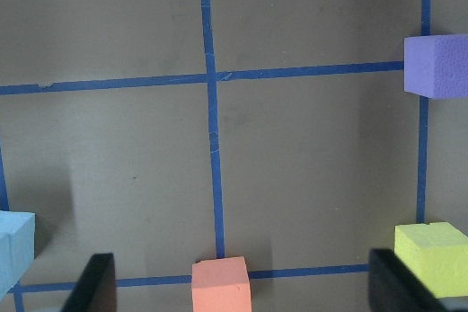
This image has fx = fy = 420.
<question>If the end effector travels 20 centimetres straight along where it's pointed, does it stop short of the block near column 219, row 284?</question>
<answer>yes</answer>
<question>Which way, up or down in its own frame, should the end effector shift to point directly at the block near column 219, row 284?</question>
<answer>down</answer>
